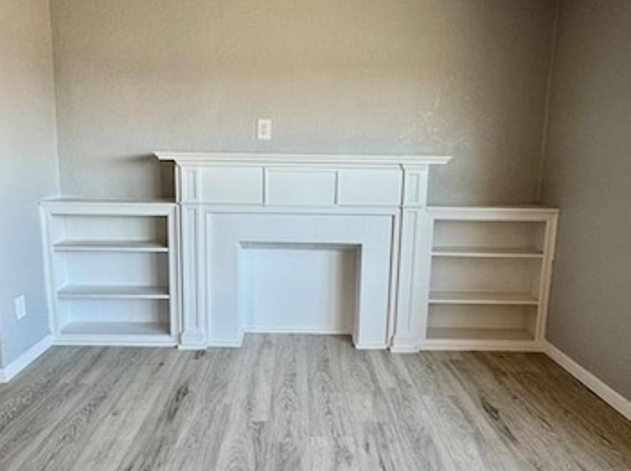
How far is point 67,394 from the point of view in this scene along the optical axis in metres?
2.52

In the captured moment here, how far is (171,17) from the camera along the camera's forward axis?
3124 millimetres

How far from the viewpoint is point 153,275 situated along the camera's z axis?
3.36m

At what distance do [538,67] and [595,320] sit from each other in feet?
5.62

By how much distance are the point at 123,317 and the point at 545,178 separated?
316 cm

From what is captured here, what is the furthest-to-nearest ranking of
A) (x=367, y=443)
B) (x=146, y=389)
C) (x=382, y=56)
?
(x=382, y=56)
(x=146, y=389)
(x=367, y=443)

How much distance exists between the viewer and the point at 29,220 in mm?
2882

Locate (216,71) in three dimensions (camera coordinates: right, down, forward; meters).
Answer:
(-0.69, -1.12, 3.20)

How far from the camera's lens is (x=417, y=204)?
122 inches

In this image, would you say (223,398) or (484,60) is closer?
(223,398)

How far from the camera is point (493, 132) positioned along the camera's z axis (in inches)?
131

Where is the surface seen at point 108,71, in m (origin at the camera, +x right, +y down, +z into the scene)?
(-1.42, -1.12, 3.16)

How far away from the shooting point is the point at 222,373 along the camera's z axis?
2837 millimetres

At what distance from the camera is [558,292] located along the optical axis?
3.17 m

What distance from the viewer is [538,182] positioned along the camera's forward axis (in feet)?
11.2

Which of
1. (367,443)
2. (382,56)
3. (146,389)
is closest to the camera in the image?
(367,443)

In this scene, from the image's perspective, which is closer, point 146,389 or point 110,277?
point 146,389

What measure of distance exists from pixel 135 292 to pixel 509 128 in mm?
2832

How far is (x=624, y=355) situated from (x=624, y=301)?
10.9 inches

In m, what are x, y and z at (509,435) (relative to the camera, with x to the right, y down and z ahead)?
(0.91, 0.95, 2.28)

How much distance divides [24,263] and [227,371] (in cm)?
141

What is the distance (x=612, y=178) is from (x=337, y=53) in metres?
1.83
